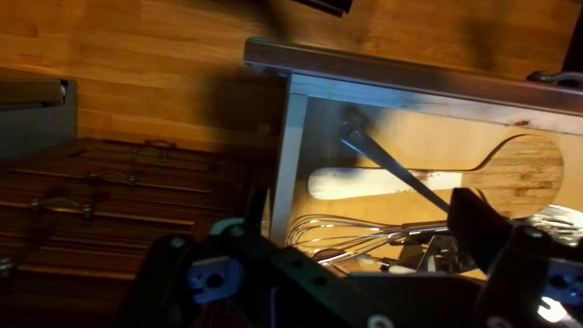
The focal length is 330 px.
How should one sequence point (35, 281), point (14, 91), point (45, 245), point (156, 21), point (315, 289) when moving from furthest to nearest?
point (156, 21), point (14, 91), point (45, 245), point (35, 281), point (315, 289)

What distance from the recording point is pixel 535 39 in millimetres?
1115

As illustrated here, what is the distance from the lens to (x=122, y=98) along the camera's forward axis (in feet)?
3.556

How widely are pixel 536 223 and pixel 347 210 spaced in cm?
25.0

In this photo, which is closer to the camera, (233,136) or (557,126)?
(557,126)

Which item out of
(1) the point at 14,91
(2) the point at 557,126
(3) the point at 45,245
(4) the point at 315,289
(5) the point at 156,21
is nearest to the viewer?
(4) the point at 315,289

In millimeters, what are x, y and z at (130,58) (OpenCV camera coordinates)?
(-516, -336, 1057)

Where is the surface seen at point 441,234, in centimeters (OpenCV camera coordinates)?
(18.3, 8.6, 41.4)

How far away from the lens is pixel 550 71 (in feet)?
3.758

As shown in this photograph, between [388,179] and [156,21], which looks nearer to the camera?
[388,179]

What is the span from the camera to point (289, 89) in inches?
12.17

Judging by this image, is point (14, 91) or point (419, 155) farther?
point (14, 91)

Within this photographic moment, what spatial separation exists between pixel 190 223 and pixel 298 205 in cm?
25.5

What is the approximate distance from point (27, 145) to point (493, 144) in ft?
3.402

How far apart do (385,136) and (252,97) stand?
795 mm

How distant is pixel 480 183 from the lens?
15.83 inches

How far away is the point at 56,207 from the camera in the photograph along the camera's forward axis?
53.2cm

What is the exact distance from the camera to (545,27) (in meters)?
1.107

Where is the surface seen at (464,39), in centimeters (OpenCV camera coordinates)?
(56.4, -41.5, 110.4)

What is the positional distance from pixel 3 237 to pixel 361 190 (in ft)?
1.501

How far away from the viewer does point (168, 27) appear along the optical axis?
104.0 centimetres

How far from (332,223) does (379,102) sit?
15.4 cm

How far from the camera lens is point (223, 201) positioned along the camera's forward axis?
2.201 feet
